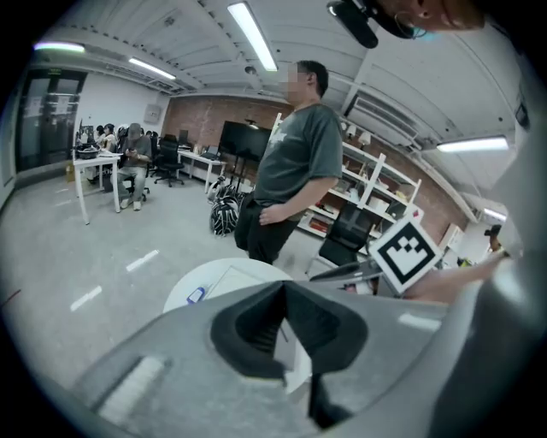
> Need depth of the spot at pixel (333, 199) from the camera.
2.48 meters
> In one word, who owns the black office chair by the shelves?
Unknown
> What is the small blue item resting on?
A white round table
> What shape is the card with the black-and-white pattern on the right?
Square
